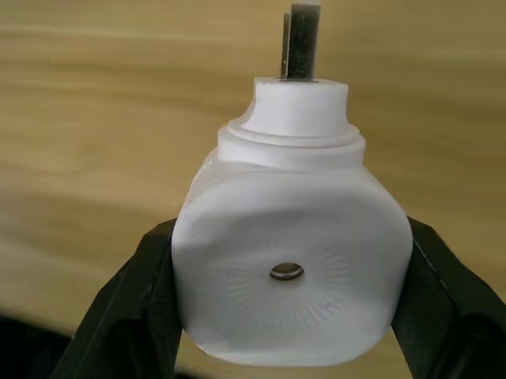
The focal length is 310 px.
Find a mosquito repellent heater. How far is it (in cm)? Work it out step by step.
Position in the image: (292, 272)
Edges: (253, 364), (346, 85)
Size in the image = sqrt((346 - 253)^2 + (364 - 85)^2) = 294 px
True size ≈ 7.3 cm
Depth = focal length * true size / size in the image = 310 * 7.3 / 294 = 7.7 cm
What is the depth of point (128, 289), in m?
0.062
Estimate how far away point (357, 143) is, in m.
0.070
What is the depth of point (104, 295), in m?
0.062
